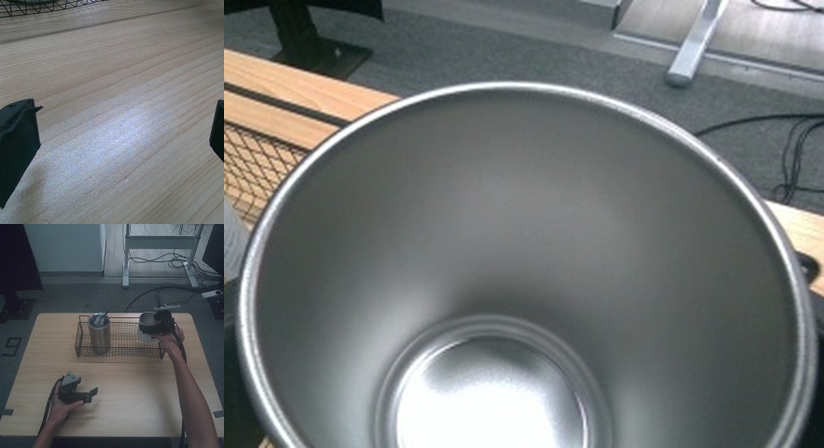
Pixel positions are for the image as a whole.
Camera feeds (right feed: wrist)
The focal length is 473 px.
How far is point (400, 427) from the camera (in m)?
0.10
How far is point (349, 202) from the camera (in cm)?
8.5
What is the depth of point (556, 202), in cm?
9.6
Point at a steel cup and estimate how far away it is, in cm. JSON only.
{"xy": [526, 314], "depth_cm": 11.4}
